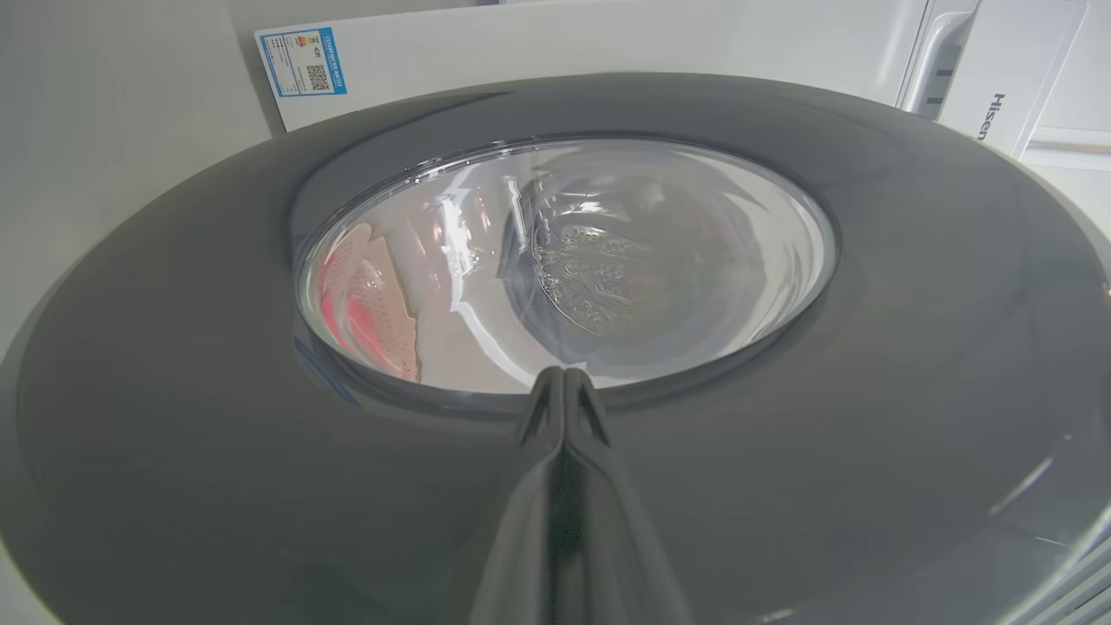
Width across the blue label sticker, please. Tell me briefly.
Answer: About 6.7 cm across.
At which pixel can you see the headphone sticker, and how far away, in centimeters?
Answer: I can't spot any headphone sticker.
